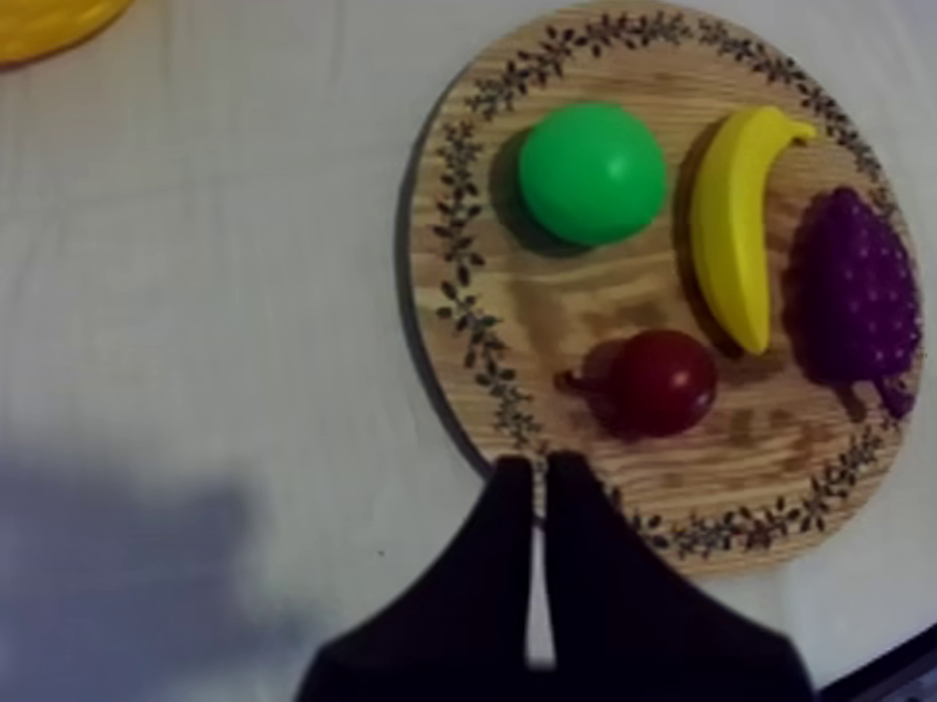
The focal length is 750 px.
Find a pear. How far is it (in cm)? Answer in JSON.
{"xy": [592, 172], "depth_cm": 33.2}
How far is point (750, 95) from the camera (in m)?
0.438
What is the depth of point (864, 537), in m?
0.408
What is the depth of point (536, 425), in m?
0.352
